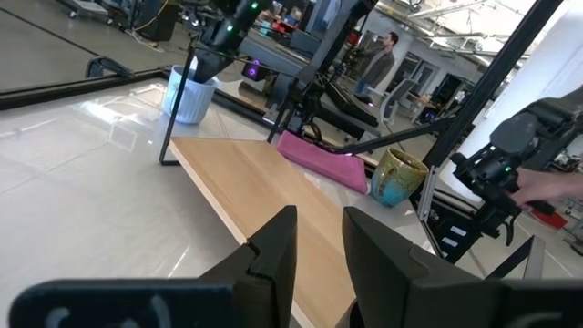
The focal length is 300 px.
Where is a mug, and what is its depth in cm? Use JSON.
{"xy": [402, 171], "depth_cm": 64.4}
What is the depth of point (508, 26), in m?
3.89
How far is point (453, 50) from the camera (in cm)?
398.5
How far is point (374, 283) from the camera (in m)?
0.07
